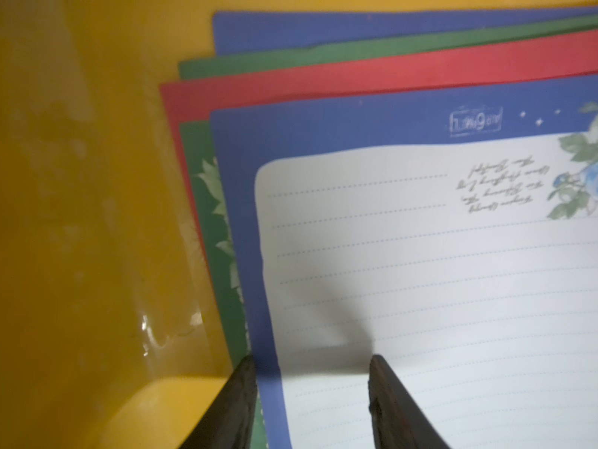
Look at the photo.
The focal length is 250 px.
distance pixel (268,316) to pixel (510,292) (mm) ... 90
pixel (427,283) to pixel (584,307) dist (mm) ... 69
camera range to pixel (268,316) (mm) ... 88
